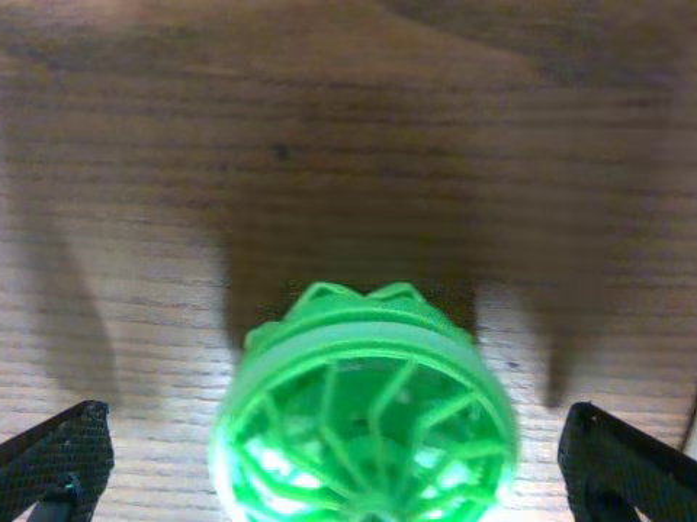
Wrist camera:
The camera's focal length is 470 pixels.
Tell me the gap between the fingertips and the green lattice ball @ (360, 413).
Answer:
roughly 2.7 centimeters
